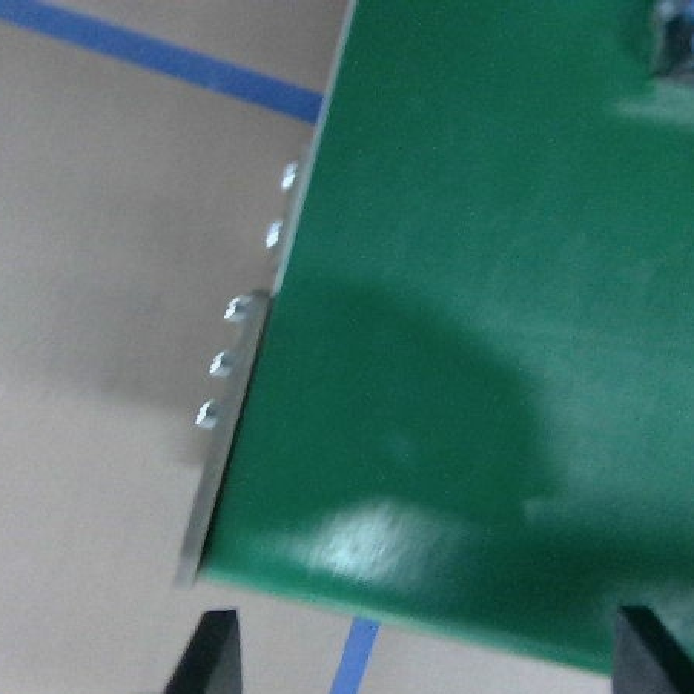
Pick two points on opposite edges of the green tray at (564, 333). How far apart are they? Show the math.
Real span ≈ 15.9 cm
Edge pixels: (480, 639), (649, 33)
Span in the image = √((649 - 480)² + (639 - 33)²) = 629 px
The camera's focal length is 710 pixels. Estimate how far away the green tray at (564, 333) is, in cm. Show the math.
Distance from the camera = focal length · real span / span in the image = 710 · 15.9 / 629 = 17.9 cm
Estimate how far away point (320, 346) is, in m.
0.18
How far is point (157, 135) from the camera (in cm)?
23.5
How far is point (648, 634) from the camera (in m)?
0.13
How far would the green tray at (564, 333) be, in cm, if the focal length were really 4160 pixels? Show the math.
Distance from the camera = focal length · real span / span in the image = 4160 · 15.9 / 629 = 105.2 cm
